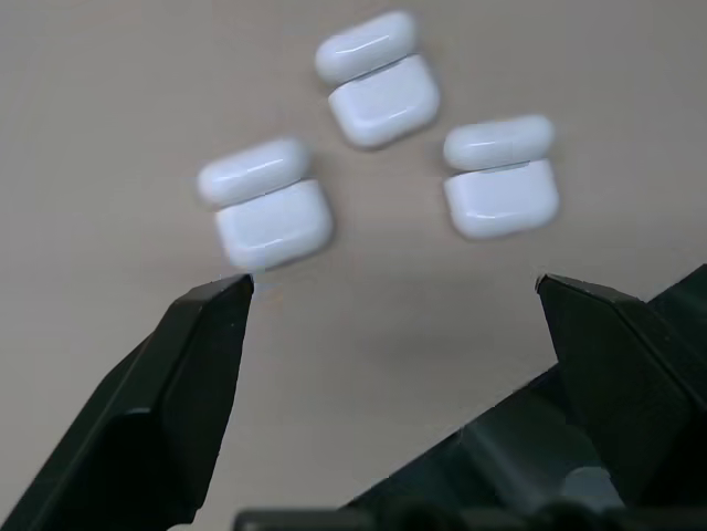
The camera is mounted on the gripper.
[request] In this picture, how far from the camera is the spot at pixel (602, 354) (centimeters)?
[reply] 7.7 cm
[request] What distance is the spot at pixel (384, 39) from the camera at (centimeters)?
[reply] 17.9 cm
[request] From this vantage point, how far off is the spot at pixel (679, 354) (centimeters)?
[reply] 6.4 cm
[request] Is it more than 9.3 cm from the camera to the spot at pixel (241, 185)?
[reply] yep
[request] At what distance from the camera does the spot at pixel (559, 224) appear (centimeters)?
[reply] 19.7 cm
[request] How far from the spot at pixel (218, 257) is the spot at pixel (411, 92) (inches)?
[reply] 4.4 in
